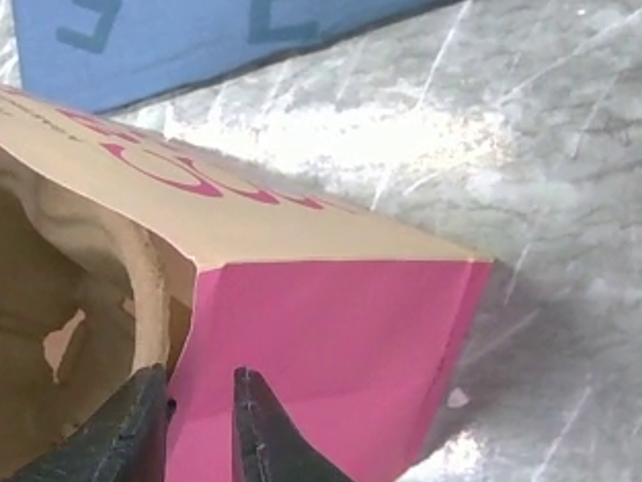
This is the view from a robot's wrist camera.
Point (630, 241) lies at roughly 36.4 centimeters from the camera.
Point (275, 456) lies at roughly 9.9 centimeters from the camera.
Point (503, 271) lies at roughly 38.4 centimeters from the camera.
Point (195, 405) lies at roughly 17.4 centimeters from the camera.
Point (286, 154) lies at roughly 42.7 centimeters from the camera.
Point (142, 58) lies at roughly 45.6 centimeters from the camera.
